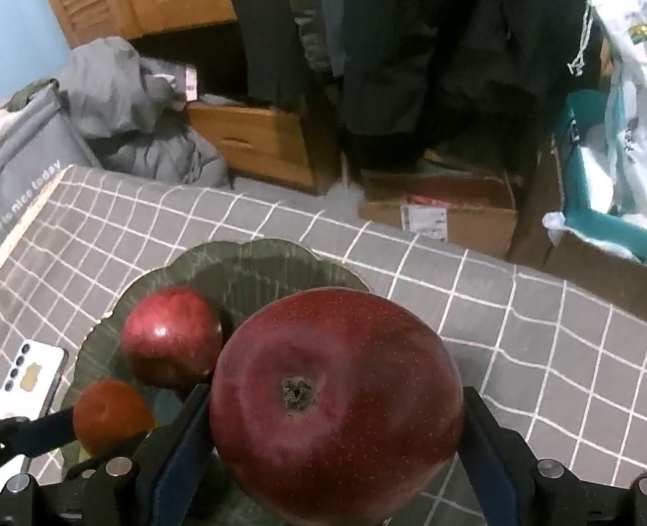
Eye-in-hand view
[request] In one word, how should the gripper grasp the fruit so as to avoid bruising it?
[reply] Gently
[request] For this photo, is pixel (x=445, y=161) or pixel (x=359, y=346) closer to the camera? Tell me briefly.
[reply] It's pixel (x=359, y=346).
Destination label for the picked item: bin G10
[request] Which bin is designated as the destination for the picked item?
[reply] The designated destination is bin G10.
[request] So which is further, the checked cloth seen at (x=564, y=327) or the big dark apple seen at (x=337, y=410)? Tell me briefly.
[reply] The checked cloth is further.
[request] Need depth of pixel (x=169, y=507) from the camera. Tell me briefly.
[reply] Approximately 66 millimetres.
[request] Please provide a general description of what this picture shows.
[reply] A gripper is positioned around a large dark red apple above a green dish holding other fruit, with a phone nearby and clothing, boxes and wooden furniture in the background.
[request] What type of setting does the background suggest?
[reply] A cluttered household room
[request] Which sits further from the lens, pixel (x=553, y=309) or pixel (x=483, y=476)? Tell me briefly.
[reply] Pixel (x=553, y=309) is further.
